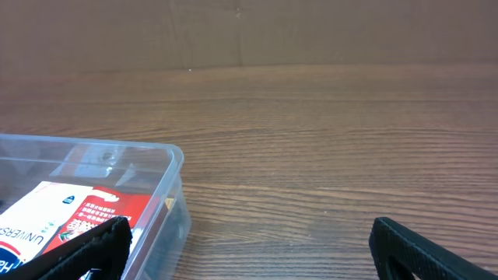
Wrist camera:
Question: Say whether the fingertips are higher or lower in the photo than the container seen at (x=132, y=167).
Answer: Lower.

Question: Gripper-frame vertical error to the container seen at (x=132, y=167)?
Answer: Down 6.3 cm.

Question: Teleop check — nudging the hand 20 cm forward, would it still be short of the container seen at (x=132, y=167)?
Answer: No.

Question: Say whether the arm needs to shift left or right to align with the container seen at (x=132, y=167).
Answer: Left.

